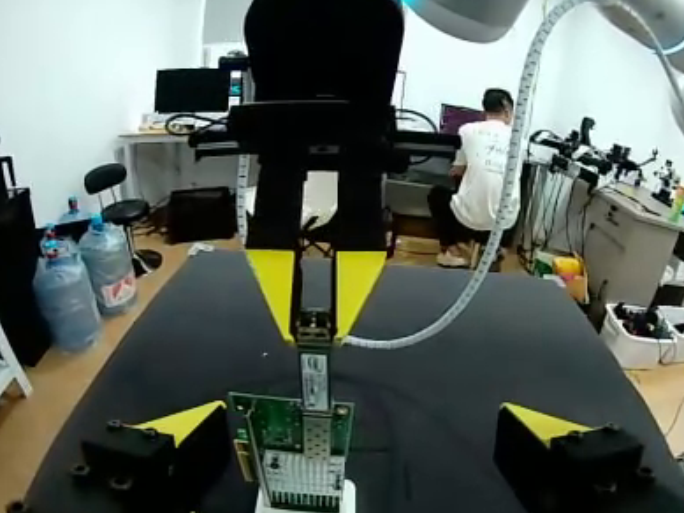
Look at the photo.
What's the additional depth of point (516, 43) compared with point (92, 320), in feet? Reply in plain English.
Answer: Compared with point (92, 320), point (516, 43) is farther from the lens by 3.2 feet.
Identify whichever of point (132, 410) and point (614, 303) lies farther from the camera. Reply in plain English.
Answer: Checking point (132, 410) against point (614, 303), the farther from the camera turns out to be point (614, 303).
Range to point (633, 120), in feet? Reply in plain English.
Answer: In camera coordinates, point (633, 120) has a depth of 7.4 feet.
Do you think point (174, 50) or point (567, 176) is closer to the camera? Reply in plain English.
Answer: Between point (174, 50) and point (567, 176), the one closer to the camera is point (567, 176).
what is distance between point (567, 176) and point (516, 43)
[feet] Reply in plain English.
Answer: The distance separating point (567, 176) and point (516, 43) is roughly 4.0 feet.
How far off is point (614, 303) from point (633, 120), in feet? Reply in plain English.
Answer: Measured point to point, point (633, 120) and point (614, 303) are 6.2 feet apart.
